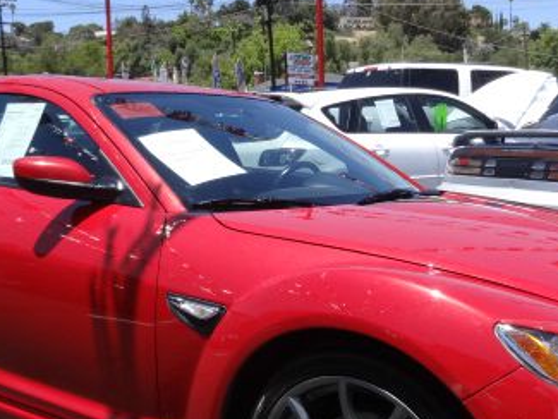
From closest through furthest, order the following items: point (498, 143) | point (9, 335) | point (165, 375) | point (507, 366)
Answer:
point (507, 366), point (165, 375), point (9, 335), point (498, 143)

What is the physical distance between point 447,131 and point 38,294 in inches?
261

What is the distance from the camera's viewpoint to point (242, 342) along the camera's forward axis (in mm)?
2339

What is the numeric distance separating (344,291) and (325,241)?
0.27 m

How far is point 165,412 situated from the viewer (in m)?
2.60

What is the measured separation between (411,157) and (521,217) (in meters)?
5.65

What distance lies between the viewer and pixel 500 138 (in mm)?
6562

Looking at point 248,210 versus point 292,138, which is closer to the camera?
point 248,210

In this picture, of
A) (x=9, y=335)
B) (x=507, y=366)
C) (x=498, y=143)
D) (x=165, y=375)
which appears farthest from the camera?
(x=498, y=143)

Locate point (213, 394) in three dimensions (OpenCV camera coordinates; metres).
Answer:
(-0.18, 0.51, 2.42)

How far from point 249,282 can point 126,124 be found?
93 cm

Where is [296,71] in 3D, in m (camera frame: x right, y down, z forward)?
(0.45, -3.61, 23.31)

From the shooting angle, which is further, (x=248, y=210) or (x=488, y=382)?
(x=248, y=210)

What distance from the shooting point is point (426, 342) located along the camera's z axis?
2000 mm

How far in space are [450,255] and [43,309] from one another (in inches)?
54.1

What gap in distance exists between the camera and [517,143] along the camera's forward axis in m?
6.42

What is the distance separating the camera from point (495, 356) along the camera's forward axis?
75.9 inches

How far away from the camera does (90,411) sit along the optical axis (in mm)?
2804

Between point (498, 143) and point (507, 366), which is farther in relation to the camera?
point (498, 143)

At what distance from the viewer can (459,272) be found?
85.2 inches

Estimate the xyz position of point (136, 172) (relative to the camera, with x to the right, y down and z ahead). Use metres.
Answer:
(-0.46, -0.12, 2.88)

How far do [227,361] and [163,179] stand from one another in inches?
29.0

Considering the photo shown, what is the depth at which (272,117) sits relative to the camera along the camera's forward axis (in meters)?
3.64
